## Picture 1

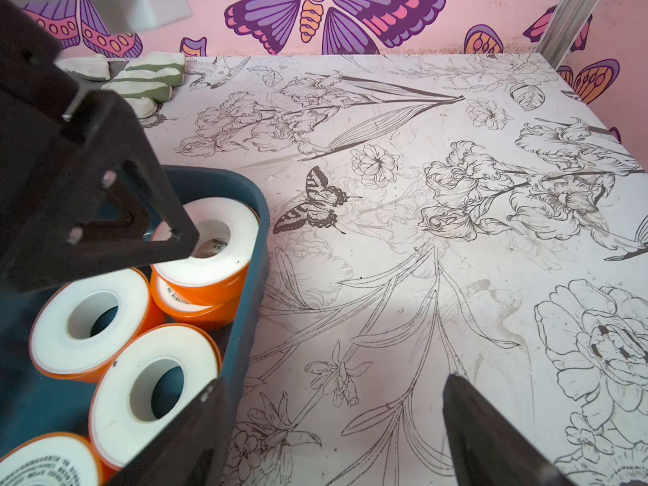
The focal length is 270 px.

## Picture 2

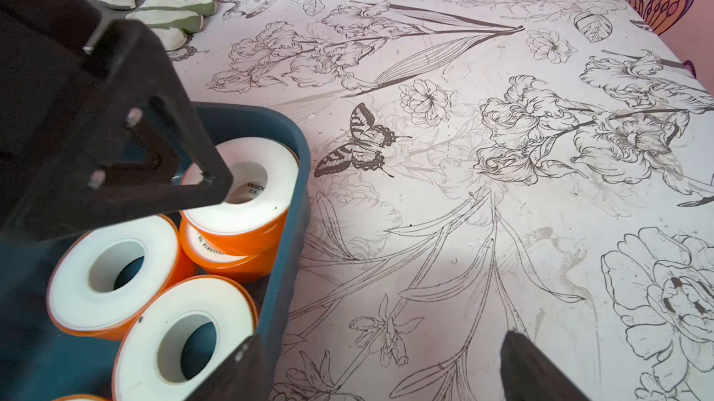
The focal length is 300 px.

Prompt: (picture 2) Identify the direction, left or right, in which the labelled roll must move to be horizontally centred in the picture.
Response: right

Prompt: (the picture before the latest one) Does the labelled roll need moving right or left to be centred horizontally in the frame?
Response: right

